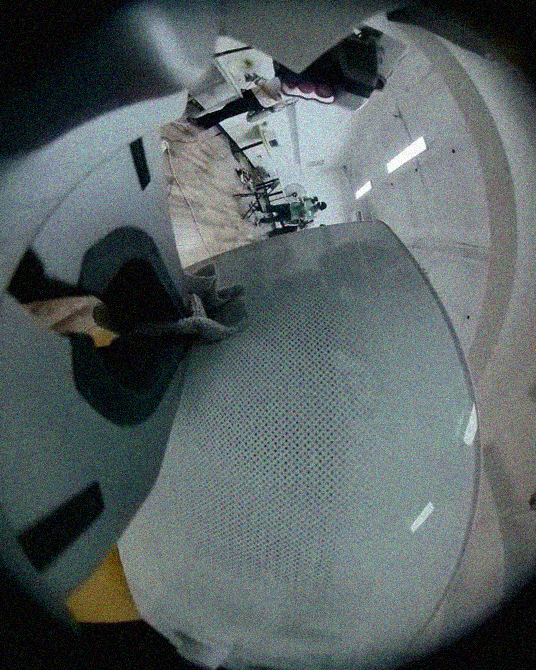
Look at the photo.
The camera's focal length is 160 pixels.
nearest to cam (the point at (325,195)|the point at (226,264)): The point at (226,264)
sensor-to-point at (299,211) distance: 2865 millimeters
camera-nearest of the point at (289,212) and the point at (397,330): The point at (397,330)
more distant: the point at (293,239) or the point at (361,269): The point at (293,239)
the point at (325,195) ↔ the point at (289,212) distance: 2835 millimeters
